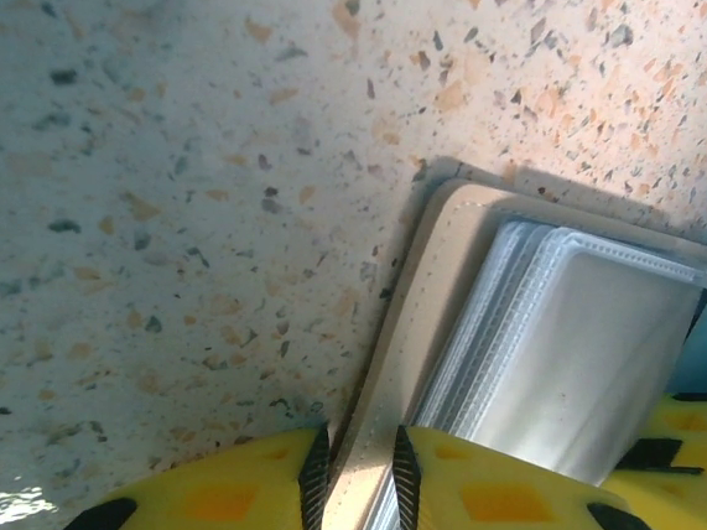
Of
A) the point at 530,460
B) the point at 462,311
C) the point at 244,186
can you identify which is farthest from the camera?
the point at 530,460

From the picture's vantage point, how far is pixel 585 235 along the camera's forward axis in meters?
0.092

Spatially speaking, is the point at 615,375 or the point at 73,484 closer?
the point at 73,484

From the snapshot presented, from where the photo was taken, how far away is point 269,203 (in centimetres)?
6.5

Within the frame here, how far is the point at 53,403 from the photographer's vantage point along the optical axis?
0.062 meters

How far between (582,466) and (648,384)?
2.8 centimetres

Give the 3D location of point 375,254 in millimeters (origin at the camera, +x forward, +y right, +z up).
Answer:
(78, 4, 2)

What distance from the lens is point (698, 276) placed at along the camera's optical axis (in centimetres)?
13.3

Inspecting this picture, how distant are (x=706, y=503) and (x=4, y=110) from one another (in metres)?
0.139

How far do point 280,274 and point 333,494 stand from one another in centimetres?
5.2

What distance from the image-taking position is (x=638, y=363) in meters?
0.121

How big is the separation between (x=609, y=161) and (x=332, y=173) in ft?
0.206

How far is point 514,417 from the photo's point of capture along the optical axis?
4.05 inches

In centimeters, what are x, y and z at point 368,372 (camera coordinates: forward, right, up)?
(8.9, 0.3, -2.0)

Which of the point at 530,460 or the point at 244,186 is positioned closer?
the point at 244,186

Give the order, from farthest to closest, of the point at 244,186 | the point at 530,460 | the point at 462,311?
the point at 530,460, the point at 462,311, the point at 244,186

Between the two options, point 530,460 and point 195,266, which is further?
point 530,460

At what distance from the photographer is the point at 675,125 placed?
102mm

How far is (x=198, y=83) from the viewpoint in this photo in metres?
0.054

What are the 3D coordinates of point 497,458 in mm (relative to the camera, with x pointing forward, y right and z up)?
(73, 22, -30)

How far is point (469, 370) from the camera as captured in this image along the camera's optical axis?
0.095m

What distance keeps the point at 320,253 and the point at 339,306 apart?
0.011 meters

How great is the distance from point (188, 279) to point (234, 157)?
0.68 inches
